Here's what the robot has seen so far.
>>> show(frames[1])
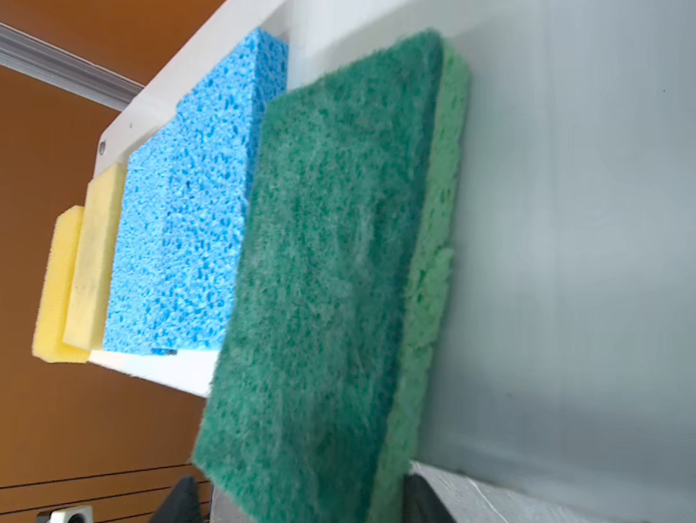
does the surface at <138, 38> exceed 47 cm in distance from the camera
yes
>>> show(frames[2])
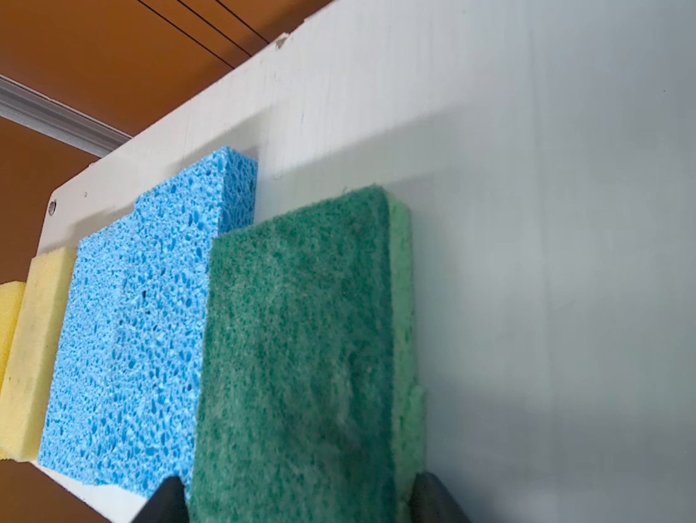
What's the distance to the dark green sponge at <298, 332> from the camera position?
~11 cm
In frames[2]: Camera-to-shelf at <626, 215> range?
~9 cm
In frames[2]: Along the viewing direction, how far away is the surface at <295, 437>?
~10 cm
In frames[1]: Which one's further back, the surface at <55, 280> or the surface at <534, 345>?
the surface at <55, 280>
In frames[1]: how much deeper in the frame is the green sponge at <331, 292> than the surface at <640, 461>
~3 cm
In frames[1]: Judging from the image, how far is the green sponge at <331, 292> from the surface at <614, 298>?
~6 cm
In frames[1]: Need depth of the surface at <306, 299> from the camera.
~11 cm
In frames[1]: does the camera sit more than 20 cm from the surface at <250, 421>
no
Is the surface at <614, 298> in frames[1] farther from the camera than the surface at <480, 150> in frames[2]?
no
